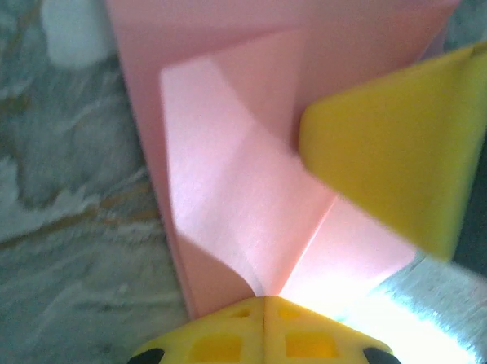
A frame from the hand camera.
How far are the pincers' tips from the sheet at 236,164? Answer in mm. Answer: 48 millimeters.
